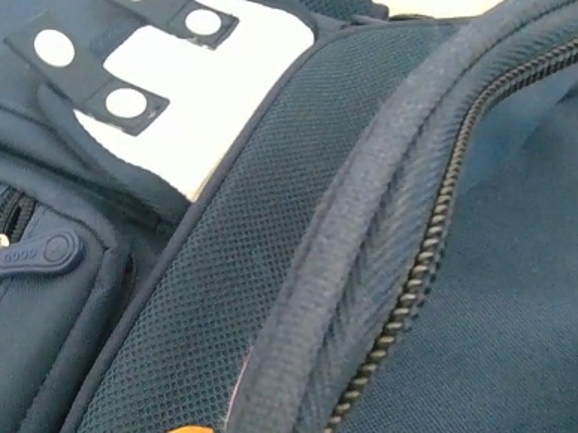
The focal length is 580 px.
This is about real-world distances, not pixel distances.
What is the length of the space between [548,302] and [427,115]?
0.398ft

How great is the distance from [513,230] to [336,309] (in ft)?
0.462

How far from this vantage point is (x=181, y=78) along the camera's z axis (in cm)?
21.6

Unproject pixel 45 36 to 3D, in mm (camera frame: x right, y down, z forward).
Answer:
(-94, -70, 217)

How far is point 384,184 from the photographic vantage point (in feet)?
0.232

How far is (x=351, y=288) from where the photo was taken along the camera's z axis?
66 mm

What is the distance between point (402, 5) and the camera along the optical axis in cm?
40.9

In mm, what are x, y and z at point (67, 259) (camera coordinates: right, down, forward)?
(-66, 13, 168)

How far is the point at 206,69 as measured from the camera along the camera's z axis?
220 mm

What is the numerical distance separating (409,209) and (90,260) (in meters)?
0.127

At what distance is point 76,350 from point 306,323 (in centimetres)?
11.9

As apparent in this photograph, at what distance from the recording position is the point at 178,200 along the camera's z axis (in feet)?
0.597

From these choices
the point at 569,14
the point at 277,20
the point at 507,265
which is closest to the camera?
the point at 569,14

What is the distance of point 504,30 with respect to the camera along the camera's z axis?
0.283 feet

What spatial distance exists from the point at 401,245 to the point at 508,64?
34 millimetres

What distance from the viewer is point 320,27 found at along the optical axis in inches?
9.59

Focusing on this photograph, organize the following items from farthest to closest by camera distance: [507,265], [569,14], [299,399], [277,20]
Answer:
[277,20]
[507,265]
[569,14]
[299,399]

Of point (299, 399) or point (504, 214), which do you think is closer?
point (299, 399)

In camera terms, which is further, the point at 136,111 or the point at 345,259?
the point at 136,111

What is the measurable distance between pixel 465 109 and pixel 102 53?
0.583 ft

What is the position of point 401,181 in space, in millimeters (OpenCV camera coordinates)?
(13, -4, 72)

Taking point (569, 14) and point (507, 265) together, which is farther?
point (507, 265)

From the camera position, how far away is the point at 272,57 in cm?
22.7
